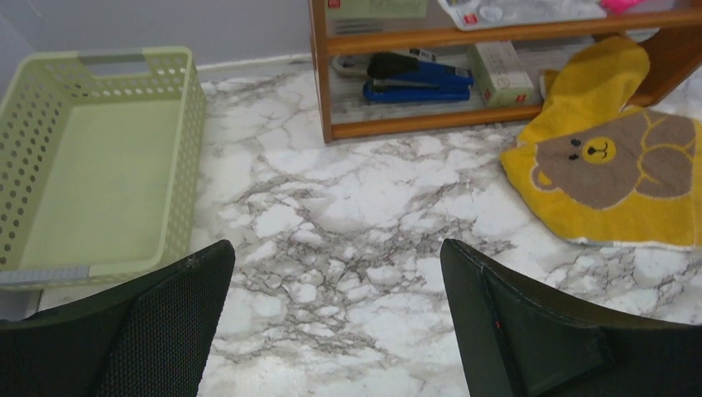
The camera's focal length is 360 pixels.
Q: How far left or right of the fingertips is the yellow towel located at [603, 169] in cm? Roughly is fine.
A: right by 32 cm
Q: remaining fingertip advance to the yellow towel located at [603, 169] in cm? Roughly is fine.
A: 24 cm
